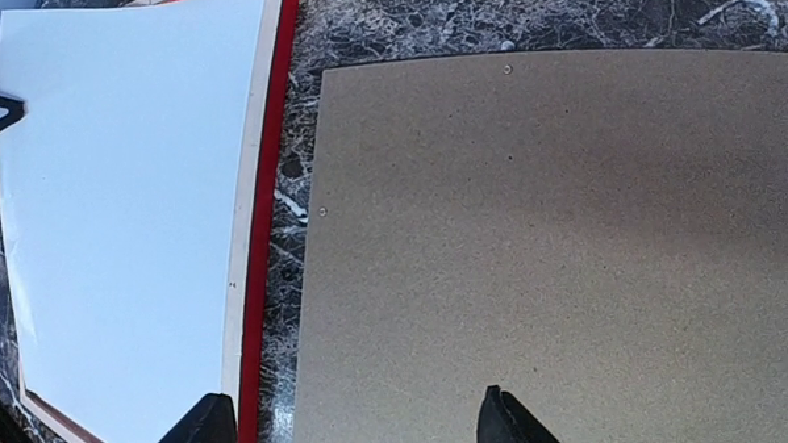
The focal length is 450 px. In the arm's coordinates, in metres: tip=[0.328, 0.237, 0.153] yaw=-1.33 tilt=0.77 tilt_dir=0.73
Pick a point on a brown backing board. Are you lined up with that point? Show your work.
Brown backing board: pixel (558, 230)
Going straight down, the gripper lands at: (469, 342)
Offset right in the picture ≈ 0.047 m
Offset up in the picture ≈ 0.054 m
Picture right, in the arm's axes = (cos(yaw), sin(yaw)) = (cos(-1.33), sin(-1.33)) = (0.238, -0.971)
Picture up, in the arm's axes = (-sin(yaw), cos(yaw)) = (0.971, 0.238)
Move = offset right × picture right + offset up × picture up = 0.047 × (0.238, -0.971) + 0.054 × (0.971, 0.238) = (0.064, -0.033) m
New position = tip + move = (0.328, 0.237) + (0.064, -0.033) = (0.392, 0.204) m
Distance to move = √(0.064² + (-0.033)²) = 0.072 m
Lined up (within 0.02 m)? 0.072 ≥ 0.02, so no
